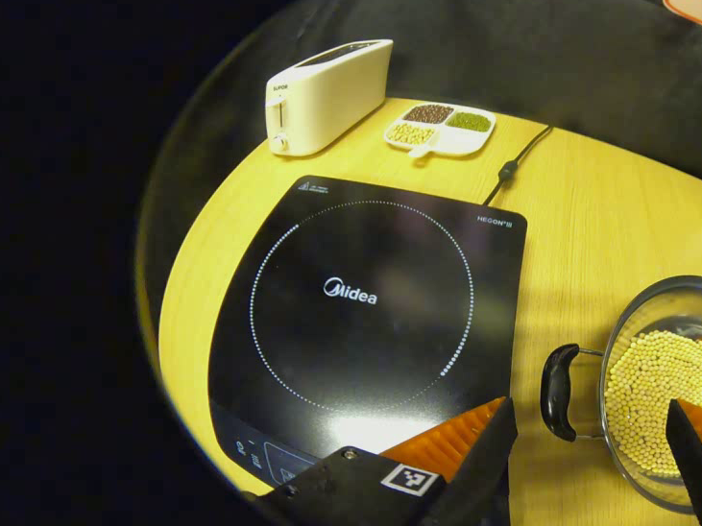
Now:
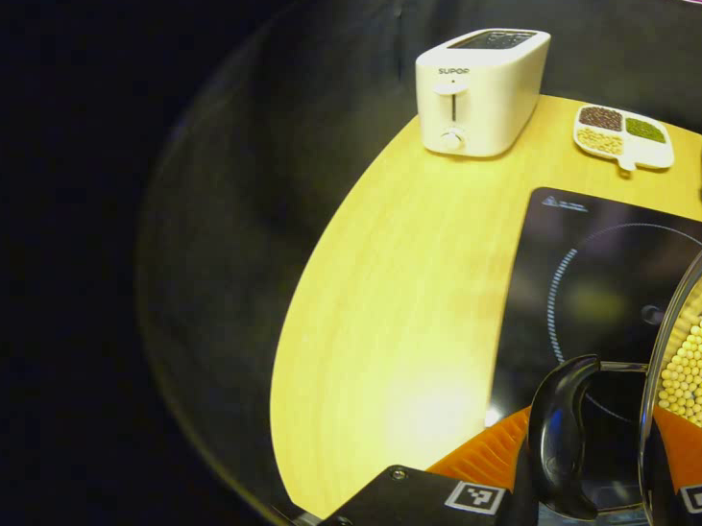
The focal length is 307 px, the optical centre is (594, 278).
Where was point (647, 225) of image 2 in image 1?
[375, 202]
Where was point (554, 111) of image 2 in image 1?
[391, 111]
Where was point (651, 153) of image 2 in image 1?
[460, 141]
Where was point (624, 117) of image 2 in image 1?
[455, 111]
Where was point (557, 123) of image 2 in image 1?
[386, 121]
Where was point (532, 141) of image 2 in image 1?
[353, 139]
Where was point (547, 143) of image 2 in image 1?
[365, 140]
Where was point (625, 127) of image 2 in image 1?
[448, 120]
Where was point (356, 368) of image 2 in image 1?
out of view
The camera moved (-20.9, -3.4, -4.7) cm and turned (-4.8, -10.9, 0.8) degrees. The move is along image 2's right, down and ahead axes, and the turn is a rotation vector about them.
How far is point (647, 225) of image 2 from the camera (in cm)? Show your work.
Same point in image 1: (375, 202)
Lens distortion: too large to triangulate
Depth by eye: about 29.0 cm
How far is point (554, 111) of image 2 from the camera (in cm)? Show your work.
Same point in image 1: (391, 111)
Lens distortion: too large to triangulate
Depth by eye: about 43.8 cm
